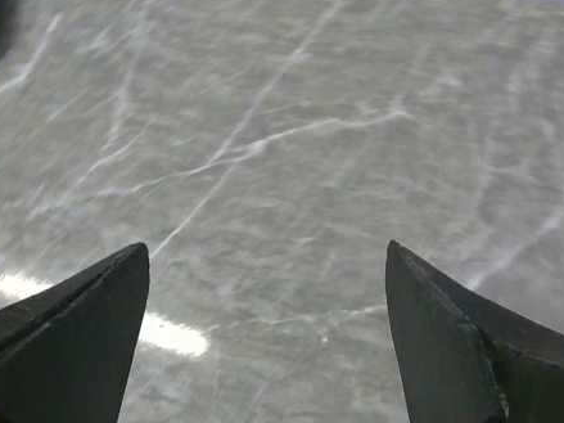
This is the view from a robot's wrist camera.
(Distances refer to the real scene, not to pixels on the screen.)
measured distance the point at (72, 304) to the point at (132, 265)	4 centimetres
foreground pick, the point at (132, 265) vs the point at (352, 336)	the point at (132, 265)
measured distance the point at (455, 386) to the point at (454, 259)	35 centimetres
the point at (0, 316) distance from viewpoint	9 centimetres
camera-to-point at (365, 194) distance	45 centimetres
